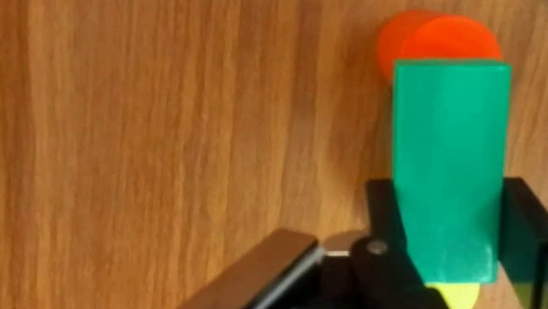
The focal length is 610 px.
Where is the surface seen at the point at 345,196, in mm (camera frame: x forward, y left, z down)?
(254, -30, 18)

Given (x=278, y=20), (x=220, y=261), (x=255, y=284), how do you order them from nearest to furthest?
(x=255, y=284)
(x=278, y=20)
(x=220, y=261)

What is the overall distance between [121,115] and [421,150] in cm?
14.1

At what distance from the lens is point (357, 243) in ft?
0.42

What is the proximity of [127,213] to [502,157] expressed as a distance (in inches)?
6.53

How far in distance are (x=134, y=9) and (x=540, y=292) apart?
7.20 inches

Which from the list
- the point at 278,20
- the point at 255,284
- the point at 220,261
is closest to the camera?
the point at 255,284

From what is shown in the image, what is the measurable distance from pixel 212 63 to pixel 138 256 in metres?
0.09

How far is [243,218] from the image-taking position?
10.28 inches

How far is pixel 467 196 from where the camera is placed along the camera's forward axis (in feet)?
0.52

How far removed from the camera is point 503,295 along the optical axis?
0.26 metres

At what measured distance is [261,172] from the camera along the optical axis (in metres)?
0.26

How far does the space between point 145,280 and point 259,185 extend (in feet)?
0.22

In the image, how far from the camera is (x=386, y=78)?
9.36 inches

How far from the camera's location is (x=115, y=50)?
0.819ft

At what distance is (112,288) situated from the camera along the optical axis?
0.28 meters

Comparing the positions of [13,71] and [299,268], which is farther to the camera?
[13,71]

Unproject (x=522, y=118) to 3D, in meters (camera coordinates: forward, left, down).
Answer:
(0.237, -0.101, -0.015)

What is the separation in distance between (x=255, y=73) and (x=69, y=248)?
0.11 m

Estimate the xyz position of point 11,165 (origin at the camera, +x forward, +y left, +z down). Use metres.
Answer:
(0.266, 0.107, 0.004)

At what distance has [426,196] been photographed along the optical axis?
6.27 inches

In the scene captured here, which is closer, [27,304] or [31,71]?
[31,71]
